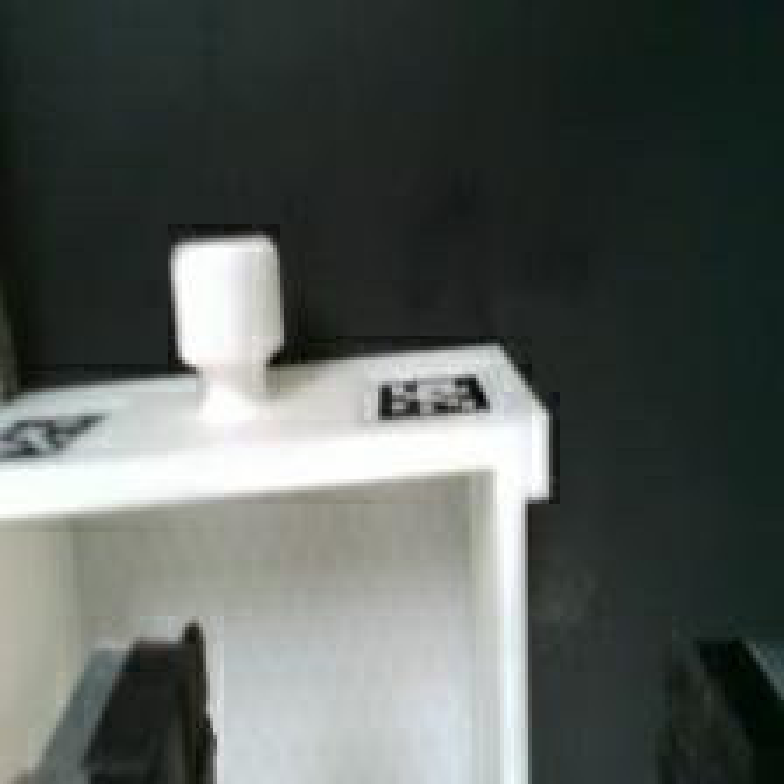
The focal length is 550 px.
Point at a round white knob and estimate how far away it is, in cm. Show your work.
Position in the image: (225, 292)
Edges: (176, 332), (281, 324)
Span in pixels = sqrt((281 - 176)**2 + (332 - 324)**2) = 105 px
Real span ~ 2.0 cm
Depth = focal length * real span / span in pixels = 550 * 2.0 / 105 = 10.5 cm
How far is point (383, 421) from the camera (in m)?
0.102
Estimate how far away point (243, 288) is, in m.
0.106
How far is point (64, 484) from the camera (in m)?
0.097
